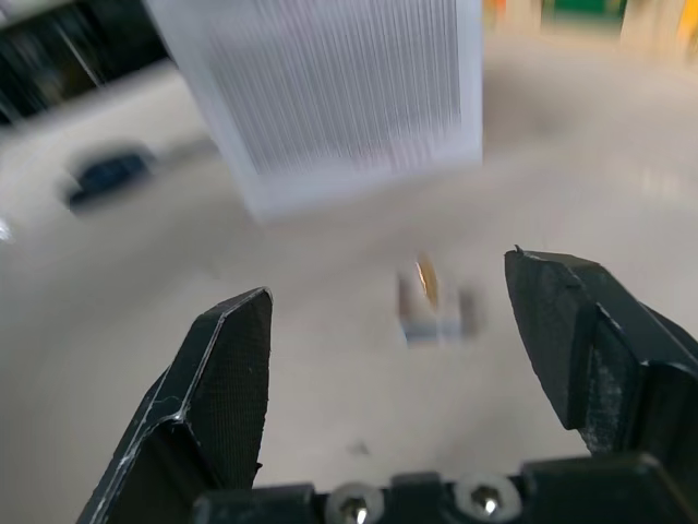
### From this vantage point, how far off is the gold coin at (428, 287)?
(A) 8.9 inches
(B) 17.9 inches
(A) 8.9 inches

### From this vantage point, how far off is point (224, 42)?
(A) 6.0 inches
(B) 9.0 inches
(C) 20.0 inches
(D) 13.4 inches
(B) 9.0 inches

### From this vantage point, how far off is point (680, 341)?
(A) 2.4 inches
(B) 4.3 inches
(A) 2.4 inches

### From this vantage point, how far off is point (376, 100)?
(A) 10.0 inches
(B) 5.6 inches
(A) 10.0 inches

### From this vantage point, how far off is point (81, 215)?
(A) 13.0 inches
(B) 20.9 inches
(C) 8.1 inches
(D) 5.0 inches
(A) 13.0 inches

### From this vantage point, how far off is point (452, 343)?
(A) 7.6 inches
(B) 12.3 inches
(A) 7.6 inches

